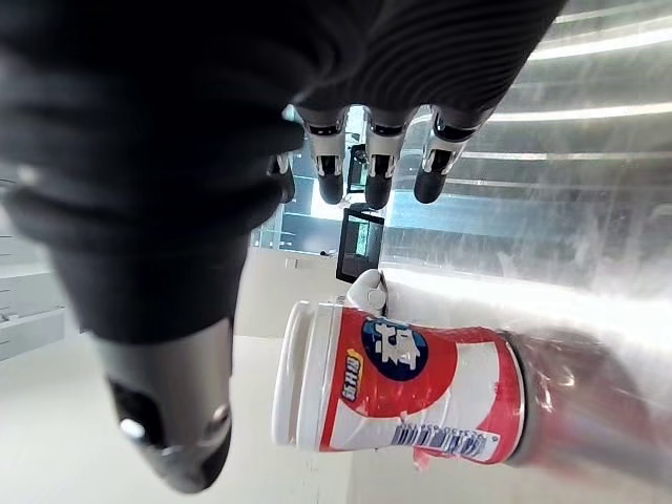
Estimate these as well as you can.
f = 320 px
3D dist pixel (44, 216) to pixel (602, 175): 0.165 m.
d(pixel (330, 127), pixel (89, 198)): 0.101 m.
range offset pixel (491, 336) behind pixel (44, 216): 0.090 m.
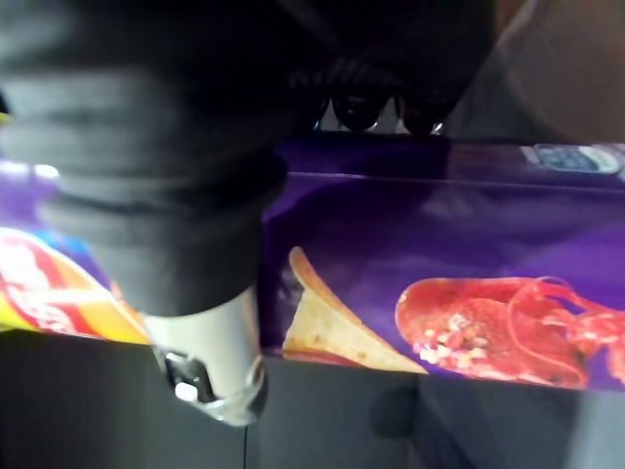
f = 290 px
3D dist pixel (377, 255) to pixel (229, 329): 0.039 m.
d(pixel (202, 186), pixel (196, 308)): 0.026 m.
